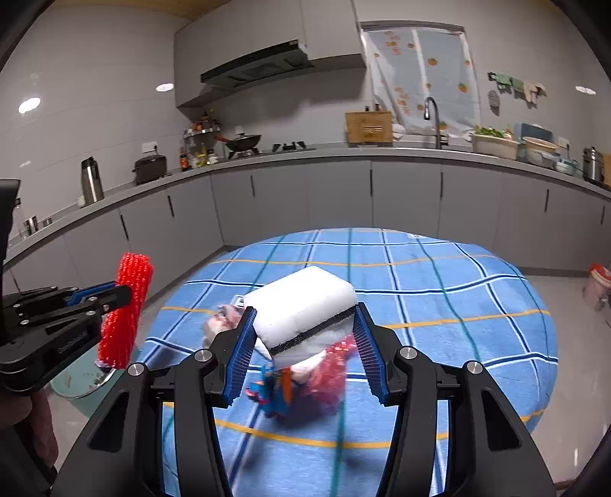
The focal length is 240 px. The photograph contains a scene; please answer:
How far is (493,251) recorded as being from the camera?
1.175 metres

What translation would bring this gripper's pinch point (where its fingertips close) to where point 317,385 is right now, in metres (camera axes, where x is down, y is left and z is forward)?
(0.083, -0.012, 0.056)

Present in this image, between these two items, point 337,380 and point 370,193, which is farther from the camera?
point 370,193

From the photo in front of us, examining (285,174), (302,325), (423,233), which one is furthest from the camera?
(285,174)

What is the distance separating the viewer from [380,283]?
36.2 cm

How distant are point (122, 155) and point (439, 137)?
2505mm

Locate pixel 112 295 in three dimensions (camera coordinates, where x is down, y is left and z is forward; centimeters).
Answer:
(3.4, 14.8, 13.7)

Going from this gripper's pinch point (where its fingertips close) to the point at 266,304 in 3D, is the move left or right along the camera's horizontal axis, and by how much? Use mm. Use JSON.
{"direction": "left", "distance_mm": 20}

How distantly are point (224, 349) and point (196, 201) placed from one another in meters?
1.791

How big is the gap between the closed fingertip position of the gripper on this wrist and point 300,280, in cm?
2.0

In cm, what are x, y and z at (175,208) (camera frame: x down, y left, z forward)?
(-29.7, 88.7, 147.0)

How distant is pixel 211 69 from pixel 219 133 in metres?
0.810

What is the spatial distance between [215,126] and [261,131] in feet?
1.649

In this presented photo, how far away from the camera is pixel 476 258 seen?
0.346 m

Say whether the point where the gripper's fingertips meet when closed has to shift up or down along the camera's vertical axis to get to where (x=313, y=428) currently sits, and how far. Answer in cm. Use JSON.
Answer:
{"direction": "down", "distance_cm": 11.9}

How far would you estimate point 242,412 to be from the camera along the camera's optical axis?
179 mm

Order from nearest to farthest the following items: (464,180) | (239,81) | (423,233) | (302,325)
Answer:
(302,325), (464,180), (423,233), (239,81)

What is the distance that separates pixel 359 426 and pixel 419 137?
194.5 centimetres

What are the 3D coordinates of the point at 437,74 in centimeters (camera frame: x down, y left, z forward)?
(-145.2, -111.4, 129.5)

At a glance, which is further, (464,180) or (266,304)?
(464,180)

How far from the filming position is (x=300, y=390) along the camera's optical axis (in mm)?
199

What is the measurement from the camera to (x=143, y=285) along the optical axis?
0.177 metres

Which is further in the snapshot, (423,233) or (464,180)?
(423,233)

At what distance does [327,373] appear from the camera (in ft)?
0.631

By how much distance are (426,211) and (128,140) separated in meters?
2.326

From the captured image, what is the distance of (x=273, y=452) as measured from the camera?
140 mm

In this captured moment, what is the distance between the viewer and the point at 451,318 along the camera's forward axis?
25.6 centimetres
